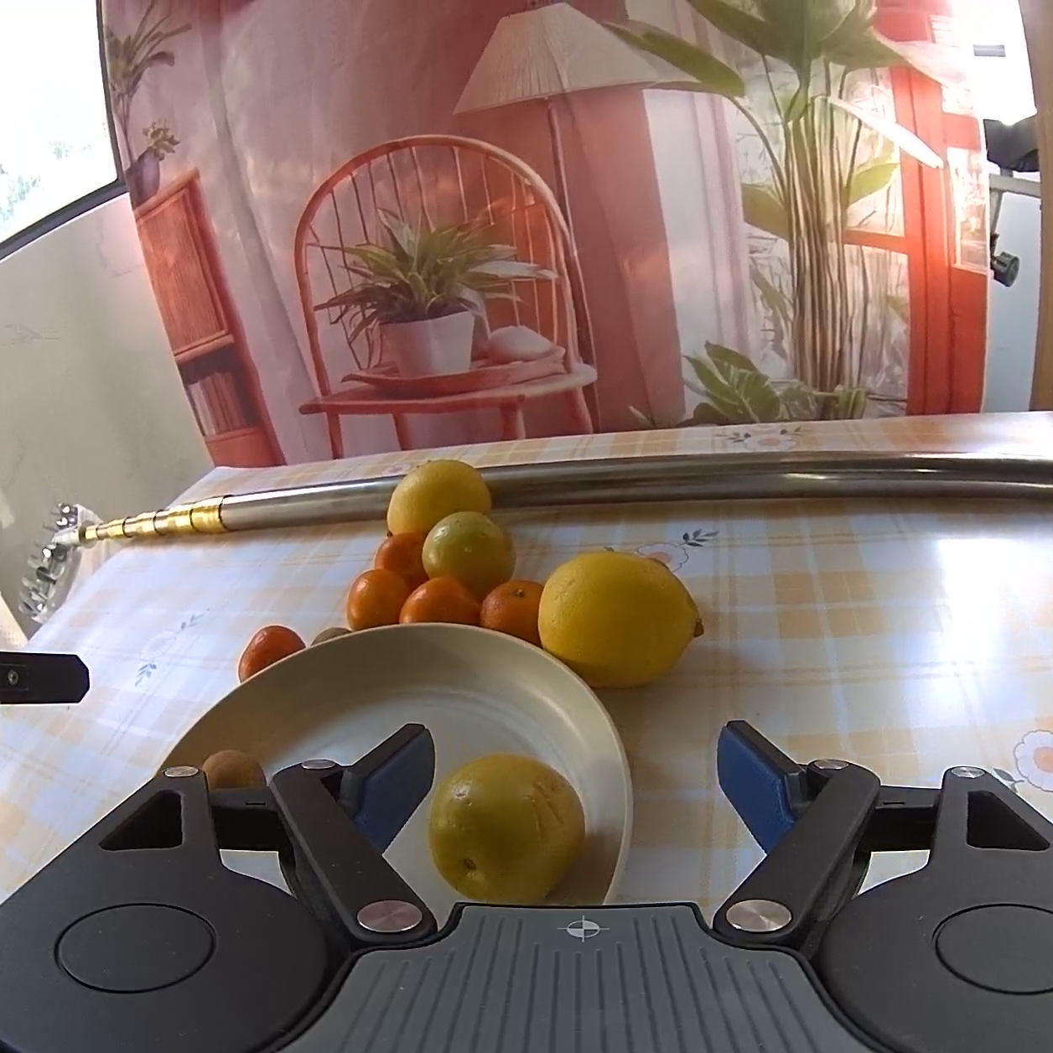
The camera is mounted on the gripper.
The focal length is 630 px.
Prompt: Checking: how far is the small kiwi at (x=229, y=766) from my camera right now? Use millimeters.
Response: 217

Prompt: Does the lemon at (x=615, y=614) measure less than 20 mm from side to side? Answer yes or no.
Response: No.

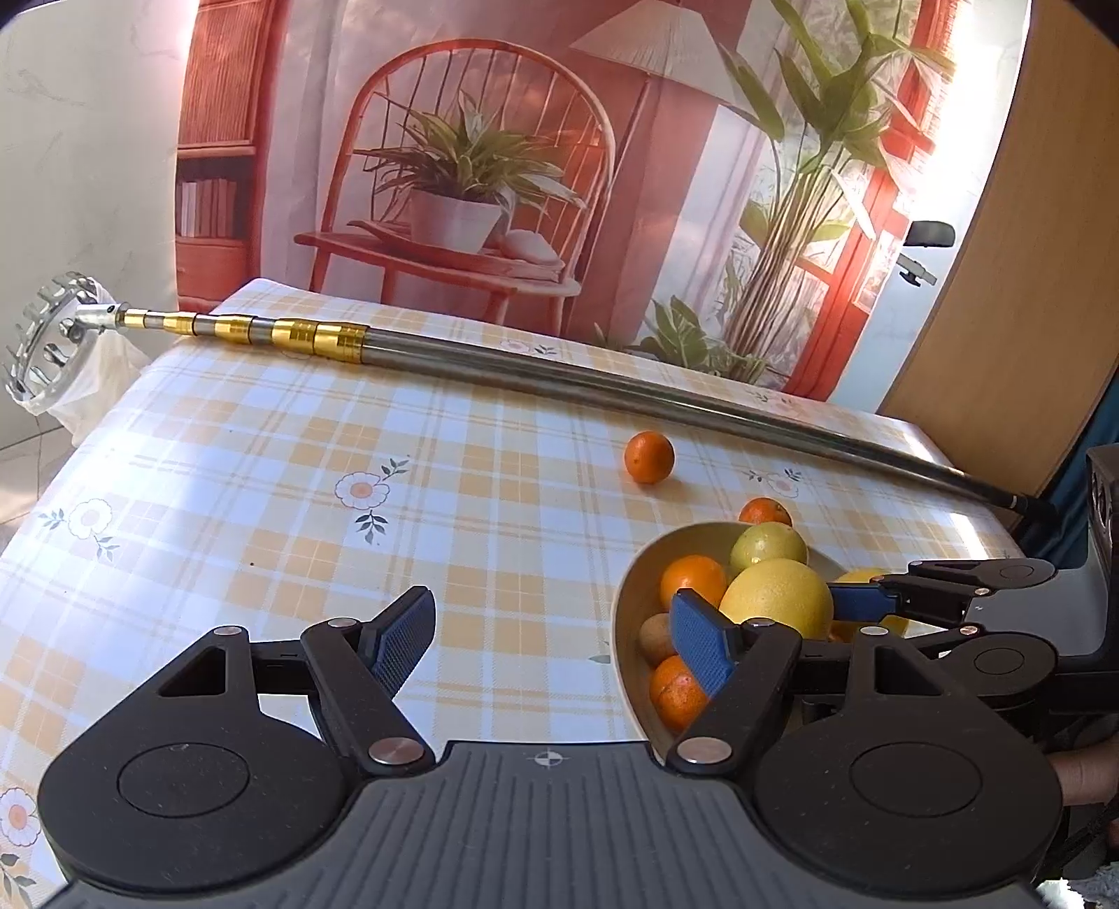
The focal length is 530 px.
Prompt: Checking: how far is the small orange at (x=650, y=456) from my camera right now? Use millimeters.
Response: 339

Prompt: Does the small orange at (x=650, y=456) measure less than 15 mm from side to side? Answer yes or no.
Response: No.

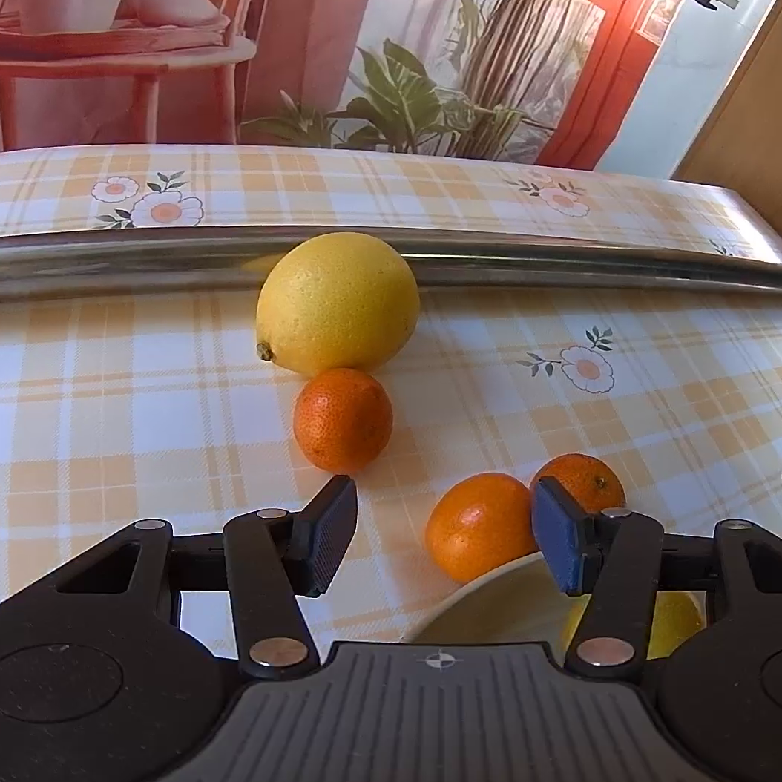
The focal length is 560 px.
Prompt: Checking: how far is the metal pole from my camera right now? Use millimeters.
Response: 207

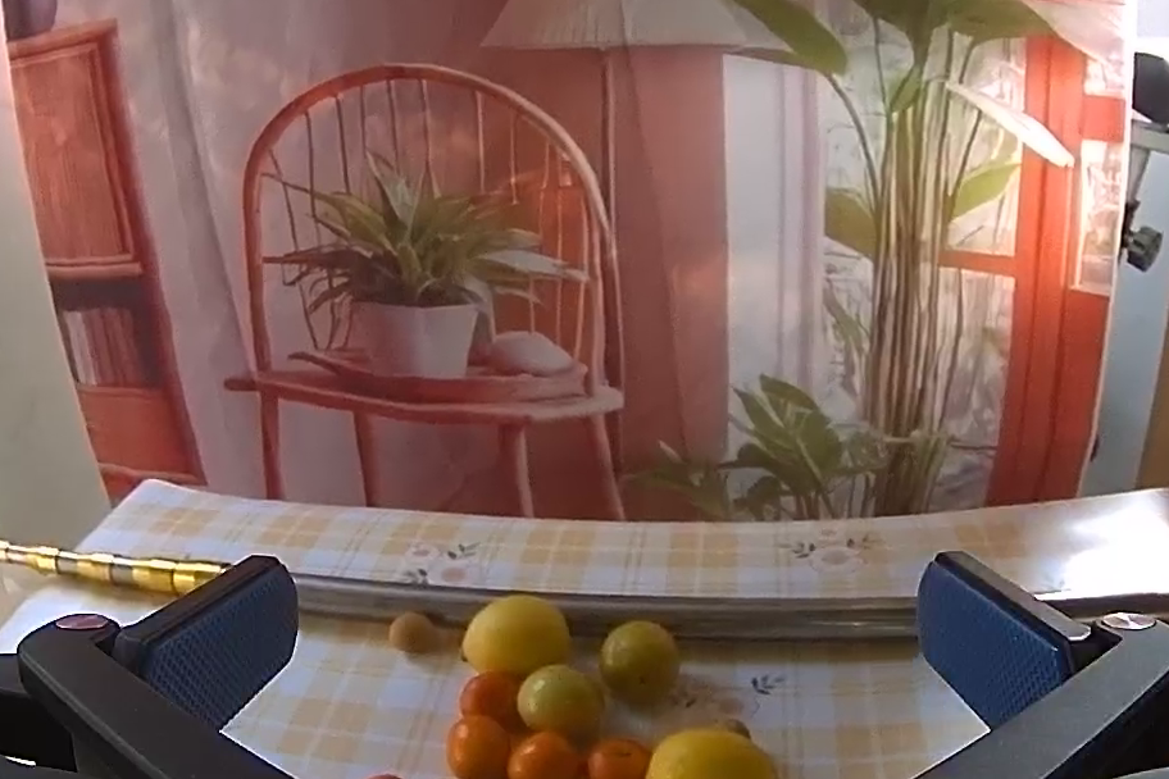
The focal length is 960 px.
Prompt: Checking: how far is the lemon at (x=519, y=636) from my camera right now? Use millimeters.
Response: 526

